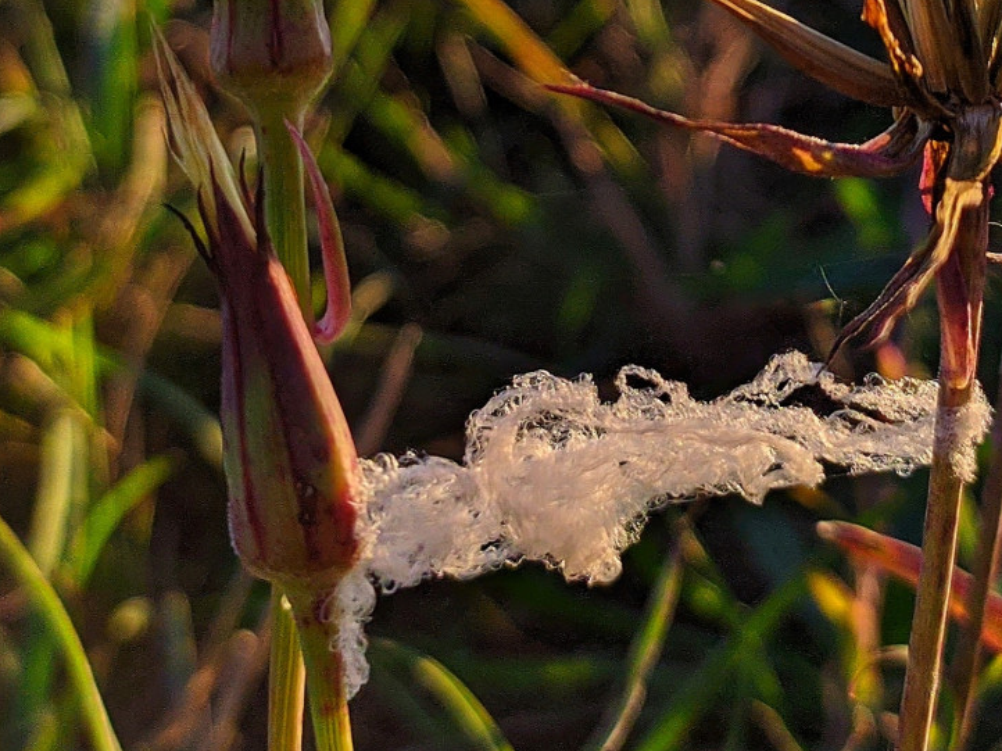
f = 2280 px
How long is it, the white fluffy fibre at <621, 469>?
3.2 cm
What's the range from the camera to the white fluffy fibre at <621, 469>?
11.5 cm
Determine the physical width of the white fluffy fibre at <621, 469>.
1.0 cm
